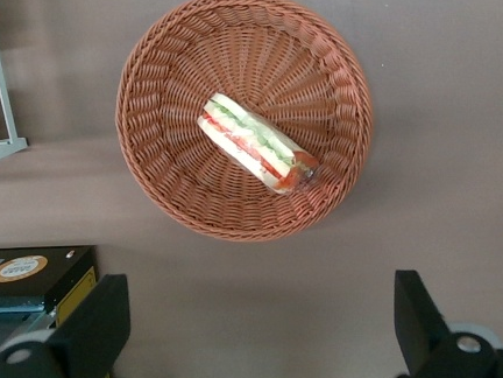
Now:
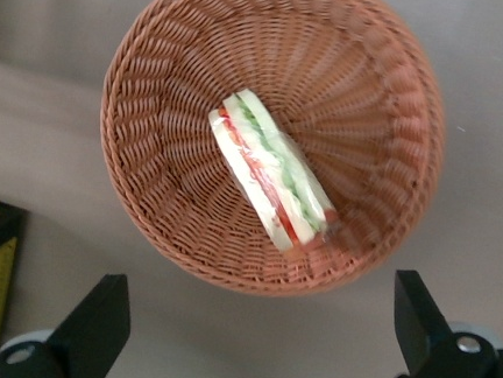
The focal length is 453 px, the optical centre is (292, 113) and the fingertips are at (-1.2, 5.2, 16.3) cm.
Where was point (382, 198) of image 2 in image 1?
[342, 135]
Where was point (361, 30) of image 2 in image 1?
[280, 22]
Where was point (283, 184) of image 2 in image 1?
[260, 144]
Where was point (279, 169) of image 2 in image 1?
[254, 136]
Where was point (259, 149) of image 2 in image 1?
[237, 129]
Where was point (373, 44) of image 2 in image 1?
[292, 29]
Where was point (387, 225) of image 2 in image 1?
[350, 152]
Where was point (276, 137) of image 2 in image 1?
[246, 116]
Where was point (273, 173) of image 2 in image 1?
[251, 140]
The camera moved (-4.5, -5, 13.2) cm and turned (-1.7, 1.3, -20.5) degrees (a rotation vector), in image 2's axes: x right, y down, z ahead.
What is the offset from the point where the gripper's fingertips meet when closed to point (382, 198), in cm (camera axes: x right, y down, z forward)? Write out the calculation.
Same point in image 1: (342, 135)
Lens distortion: small
Corrected for the turn = (342, 135) rotated by (1.7, -1.3, 20.5) degrees = (323, 136)
Disparity in y = 136 − 198 = -62 px
Pixels from centre = 136 − 113 = 23 px
Depth = (focal length × move down − pixels from centre × move ahead) ÷ disparity = (453 × (-5) − 23 × 13.2) ÷ (-62) = (-2265 − 303.6) ÷ (-62) = -2568.6 ÷ (-62) = 41.4 cm
Right of the camera = (x − centre x) × depth ÷ focal length = (382 − 292) × 41.4 ÷ 453 = 8.2 cm
Down from the camera = (y − centre y) × depth ÷ focal length = (198 − 113) × 41.4 ÷ 453 = 7.8 cm
From the fingertips = (right, down, depth) − fingertips = (8.2, 7.8, 41.4) − (-1.2, 5.2, 16.3) = (9.4, 2.6, 25.1) cm
If I closed now, would that point be between the fingertips? no
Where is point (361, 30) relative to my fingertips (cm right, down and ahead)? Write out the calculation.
Same point in image 1: (280, 22)
Lens distortion: small
Corrected for the turn = (280, 22) rotated by (1.7, -1.3, 20.5) degrees = (305, 8)
Disparity in x = 305 − 361 = -56 px
Pixels from centre = 305 − 292 = 13 px
Depth = (focal length × move right − pixels from centre × move ahead) ÷ disparity = (453 × (-4.5) − 13 × 13.2) ÷ (-56) = (-2038.5 − 171.6) ÷ (-56) = -2210.1 ÷ (-56) = 39.5 cm
Right of the camera = (x − centre x) × depth ÷ focal length = (361 − 292) × 39.5 ÷ 453 = 6.0 cm
Down from the camera = (y − centre y) × depth ÷ focal length = (30 − 113) × 39.5 ÷ 453 = -7.2 cm
From the fingertips = (right, down, depth) − fingertips = (6.0, -7.2, 39.5) − (-1.2, 5.2, 16.3) = (7.2, -12.4, 23.2) cm
If I closed now, would that point be between the fingertips? no
